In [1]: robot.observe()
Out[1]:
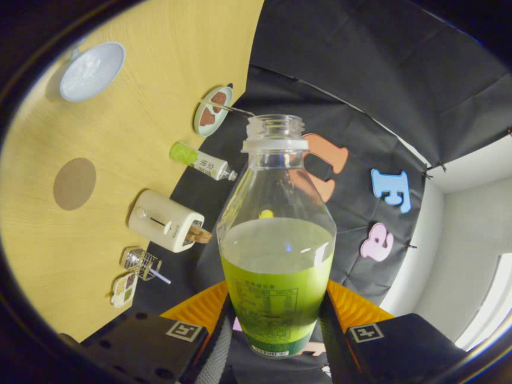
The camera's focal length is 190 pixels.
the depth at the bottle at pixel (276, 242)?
~0.081 meters
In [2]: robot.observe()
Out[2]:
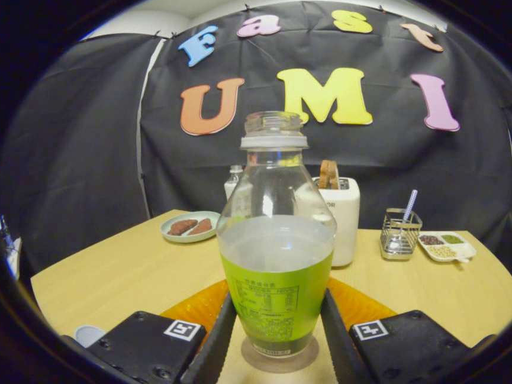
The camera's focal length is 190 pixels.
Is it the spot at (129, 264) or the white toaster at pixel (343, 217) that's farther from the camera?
the spot at (129, 264)
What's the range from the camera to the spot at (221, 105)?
~0.701 meters
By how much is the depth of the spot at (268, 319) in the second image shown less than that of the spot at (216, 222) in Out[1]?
0.676 meters
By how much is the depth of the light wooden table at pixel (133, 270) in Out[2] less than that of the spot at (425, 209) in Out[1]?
0.775 meters
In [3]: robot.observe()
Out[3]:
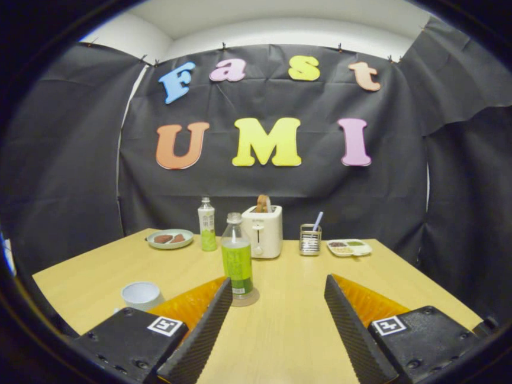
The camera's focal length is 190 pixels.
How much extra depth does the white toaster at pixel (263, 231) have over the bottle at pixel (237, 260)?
~0.226 meters
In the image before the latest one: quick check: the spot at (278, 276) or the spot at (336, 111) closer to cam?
the spot at (278, 276)
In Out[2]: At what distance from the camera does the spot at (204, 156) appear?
~0.755 meters
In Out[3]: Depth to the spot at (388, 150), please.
~0.768 meters
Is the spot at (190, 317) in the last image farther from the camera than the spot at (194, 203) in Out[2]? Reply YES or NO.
NO
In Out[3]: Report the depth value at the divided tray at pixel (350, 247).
~0.590 meters
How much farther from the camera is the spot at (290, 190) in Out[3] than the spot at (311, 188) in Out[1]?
0.790 meters
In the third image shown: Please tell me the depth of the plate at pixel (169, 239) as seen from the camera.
~0.697 meters
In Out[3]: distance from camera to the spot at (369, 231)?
~0.795 meters
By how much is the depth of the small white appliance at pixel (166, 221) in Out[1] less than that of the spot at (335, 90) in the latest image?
0.340 meters
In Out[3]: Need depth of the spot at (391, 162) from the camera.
~0.761 meters
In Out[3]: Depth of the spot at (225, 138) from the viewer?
~0.930 meters
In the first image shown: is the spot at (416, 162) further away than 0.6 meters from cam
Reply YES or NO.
YES
